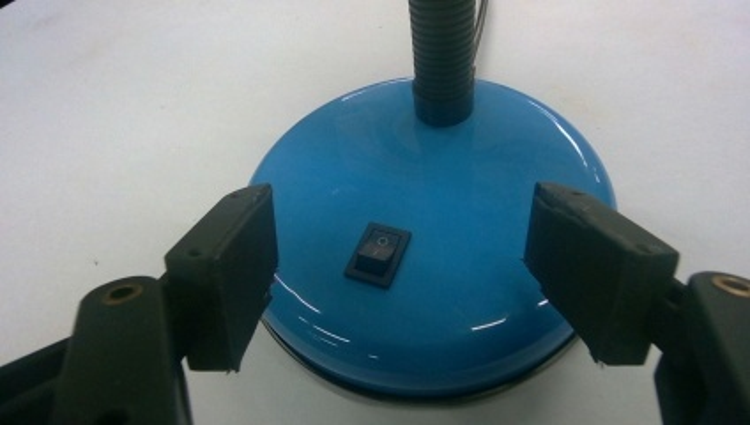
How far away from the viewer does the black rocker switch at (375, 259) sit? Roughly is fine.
Seen from the camera, the black rocker switch at (375, 259) lies at a depth of 5 in.
